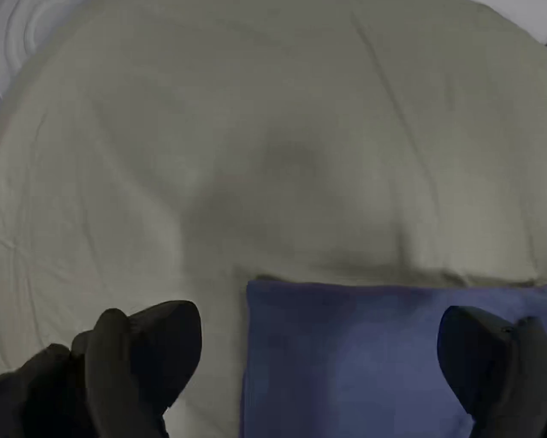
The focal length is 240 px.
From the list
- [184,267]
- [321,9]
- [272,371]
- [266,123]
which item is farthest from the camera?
[321,9]

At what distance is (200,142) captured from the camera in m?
0.17

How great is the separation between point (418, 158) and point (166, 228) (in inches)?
7.60

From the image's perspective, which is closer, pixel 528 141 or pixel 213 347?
pixel 213 347

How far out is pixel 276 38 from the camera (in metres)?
0.21

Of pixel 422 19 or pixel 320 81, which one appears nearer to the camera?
pixel 320 81

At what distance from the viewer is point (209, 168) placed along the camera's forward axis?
166mm

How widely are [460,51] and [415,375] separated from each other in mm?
393

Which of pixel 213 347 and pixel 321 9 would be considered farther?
pixel 321 9

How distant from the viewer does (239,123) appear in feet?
0.57

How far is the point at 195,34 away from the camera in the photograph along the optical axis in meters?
0.21

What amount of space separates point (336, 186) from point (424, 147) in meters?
0.09

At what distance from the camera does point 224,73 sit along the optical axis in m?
0.19

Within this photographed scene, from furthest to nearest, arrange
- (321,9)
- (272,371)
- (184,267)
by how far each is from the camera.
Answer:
(321,9)
(184,267)
(272,371)

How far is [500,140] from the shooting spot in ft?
0.55

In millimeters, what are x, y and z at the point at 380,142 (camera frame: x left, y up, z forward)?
(-82, 59, 167)

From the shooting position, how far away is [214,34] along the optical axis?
0.699ft

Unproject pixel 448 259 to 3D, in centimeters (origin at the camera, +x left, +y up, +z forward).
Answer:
(-12.3, -3.2, 14.0)

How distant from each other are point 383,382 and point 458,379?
7.9cm

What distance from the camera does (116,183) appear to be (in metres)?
0.17

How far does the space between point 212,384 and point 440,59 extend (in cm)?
39.1

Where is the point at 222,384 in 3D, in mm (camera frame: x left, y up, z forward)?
(36, -102, 129)

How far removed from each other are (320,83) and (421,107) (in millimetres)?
98
